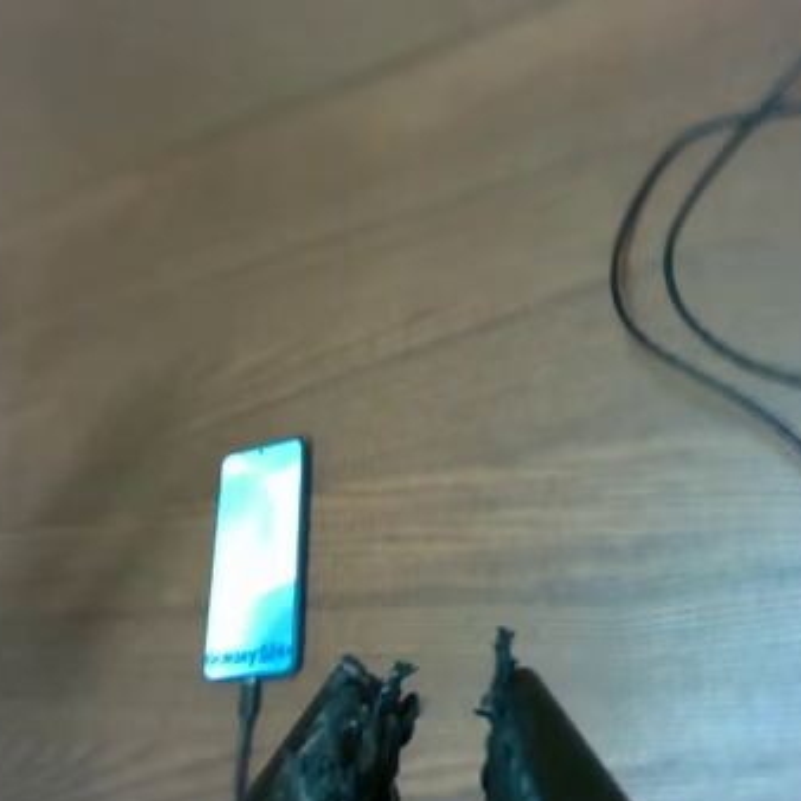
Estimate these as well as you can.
Question: What is the length of the phone at its widest or tallest, whichever is longer in centimetres?
Answer: 15.6

Question: the depth at the phone in centimetres?
Answer: 49.8

